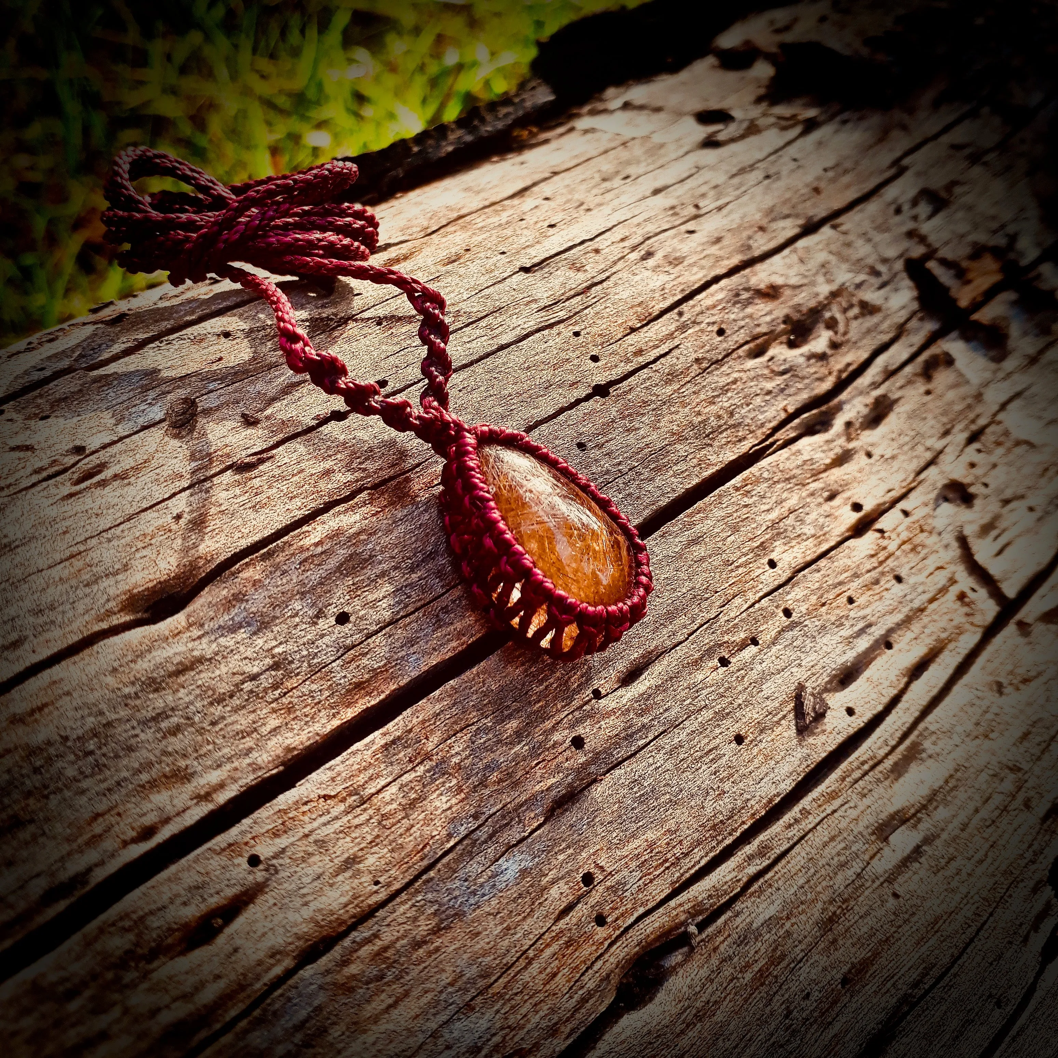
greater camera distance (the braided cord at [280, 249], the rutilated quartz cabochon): the braided cord
